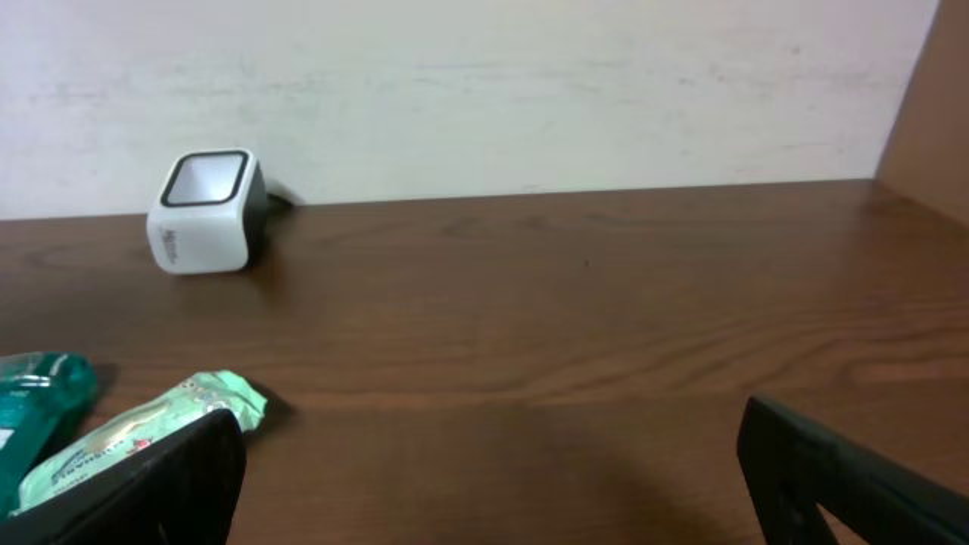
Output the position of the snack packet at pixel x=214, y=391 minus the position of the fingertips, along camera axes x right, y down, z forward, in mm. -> (-156, 36, 192)
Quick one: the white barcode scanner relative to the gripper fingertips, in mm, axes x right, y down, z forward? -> (-243, -82, 339)
